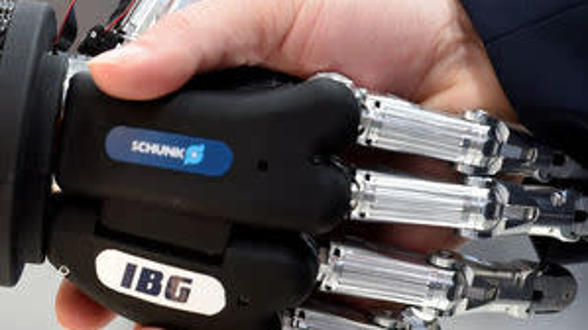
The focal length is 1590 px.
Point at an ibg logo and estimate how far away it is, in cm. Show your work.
Position in the image: (160, 283)
Opposite edges: (95, 264), (225, 303)
Size in pixels = sqrt((225 - 95)**2 + (303 - 264)**2) = 136 px
True size ~ 4.4 cm
Depth = focal length * true size / size in pixels = 1590 * 4.4 / 136 = 51.4 cm
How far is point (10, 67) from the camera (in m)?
0.492
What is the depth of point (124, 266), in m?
0.510
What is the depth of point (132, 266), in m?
0.508
